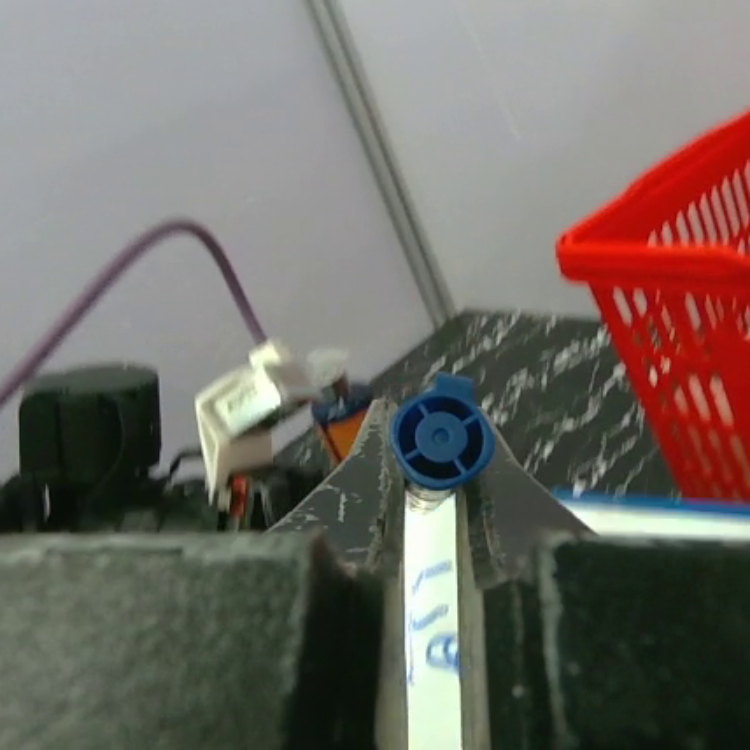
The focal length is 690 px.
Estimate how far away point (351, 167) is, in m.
0.908
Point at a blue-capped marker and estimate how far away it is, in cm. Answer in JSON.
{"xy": [442, 433], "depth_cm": 9.5}
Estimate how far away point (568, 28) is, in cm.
66.4
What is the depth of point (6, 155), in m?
0.653
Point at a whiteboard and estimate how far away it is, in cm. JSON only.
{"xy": [547, 49], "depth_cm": 69.2}
